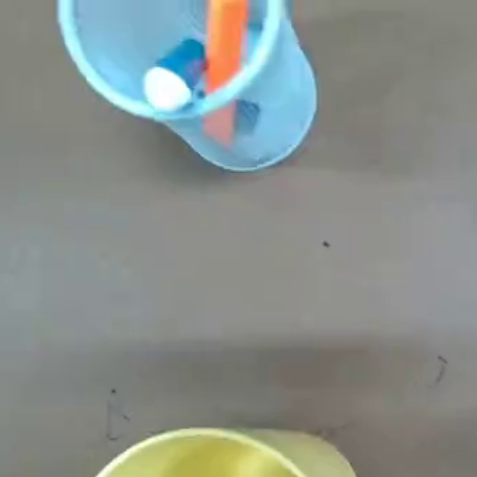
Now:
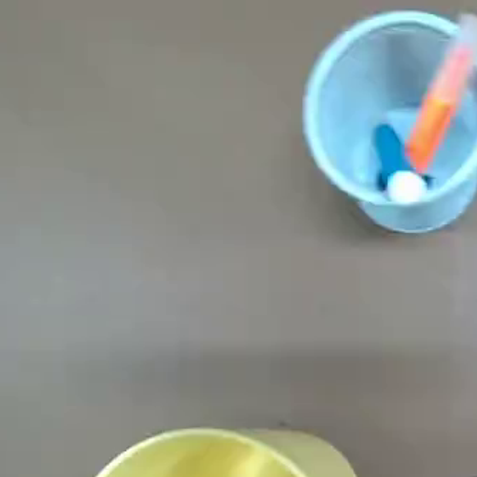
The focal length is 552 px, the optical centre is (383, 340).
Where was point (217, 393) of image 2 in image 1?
[45, 363]
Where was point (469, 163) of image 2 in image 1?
[255, 60]
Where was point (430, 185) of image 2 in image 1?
[258, 113]
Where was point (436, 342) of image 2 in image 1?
[281, 293]
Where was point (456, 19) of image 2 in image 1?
out of view
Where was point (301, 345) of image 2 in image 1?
[134, 304]
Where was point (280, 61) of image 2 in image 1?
out of view
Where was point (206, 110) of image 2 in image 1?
[9, 38]
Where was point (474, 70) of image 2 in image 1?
out of view
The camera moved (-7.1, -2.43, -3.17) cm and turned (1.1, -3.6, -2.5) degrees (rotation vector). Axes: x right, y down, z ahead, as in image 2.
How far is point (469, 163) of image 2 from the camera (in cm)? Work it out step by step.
In image 1: (255, 60)
Lens distortion: small
With the camera's turn undone = (255, 60) rotated by (-1.1, 3.6, 2.5) degrees = (304, 72)
Shift in x = 304 - 469 = -165 px
Pixels from centre = 304 - 383 = -79 px
Depth = (focal length * move right - pixels from centre * move ahead) / shift = (552 * (-7.1) - (-79) * (-3.17)) / (-165) = (-3919.2 - 250.43) / (-165) = -4169.63 / (-165) = 25.3 cm
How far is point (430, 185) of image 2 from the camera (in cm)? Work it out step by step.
In image 1: (258, 113)
Lens distortion: small
With the camera's turn undone = (258, 113) rotated by (-1.1, 3.6, 2.5) degrees = (304, 123)
Shift in x = 304 - 430 = -126 px
Pixels from centre = 304 - 383 = -79 px
Depth = (focal length * move right - pixels from centre * move ahead) / shift = (552 * (-7.1) - (-79) * (-3.17)) / (-126) = (-3919.2 - 250.43) / (-126) = -4169.63 / (-126) = 33.1 cm
